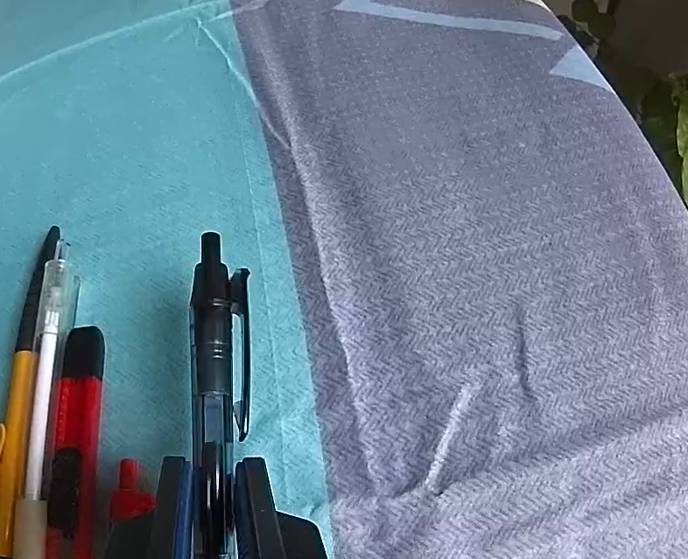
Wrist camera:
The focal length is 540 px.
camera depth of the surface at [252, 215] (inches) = 7.1
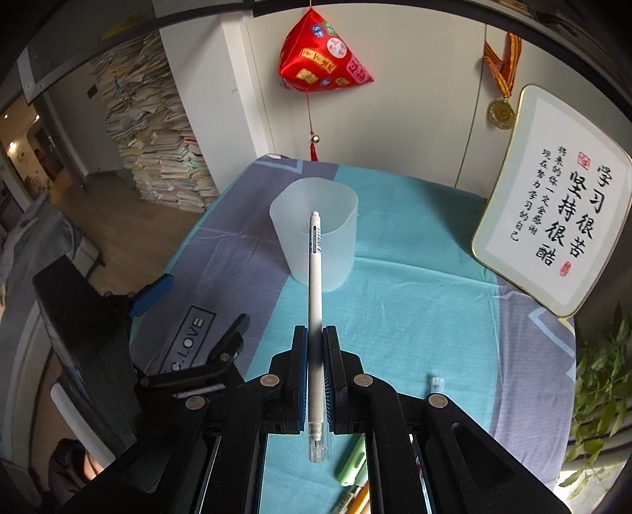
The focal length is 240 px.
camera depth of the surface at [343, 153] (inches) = 23.3
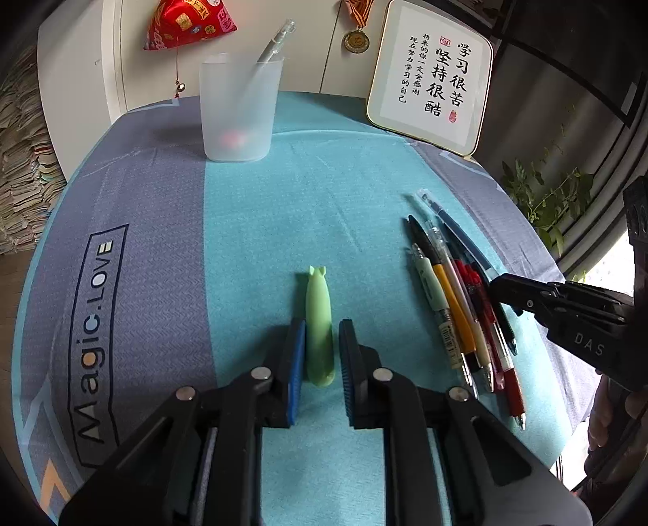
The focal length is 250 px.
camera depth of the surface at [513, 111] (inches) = 20.7
